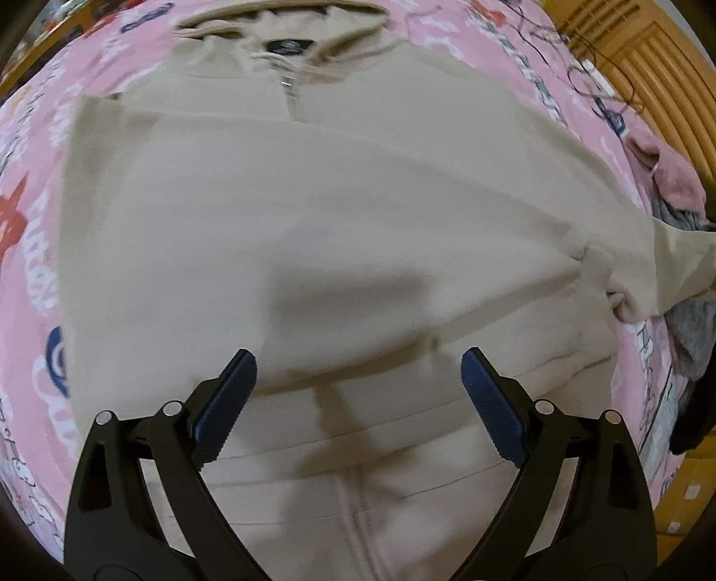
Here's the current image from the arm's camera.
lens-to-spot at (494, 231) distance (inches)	8.2
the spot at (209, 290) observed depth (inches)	6.5
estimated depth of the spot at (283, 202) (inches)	7.4
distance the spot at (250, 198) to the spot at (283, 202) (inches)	1.0
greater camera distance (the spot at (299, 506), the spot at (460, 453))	spot at (460, 453)
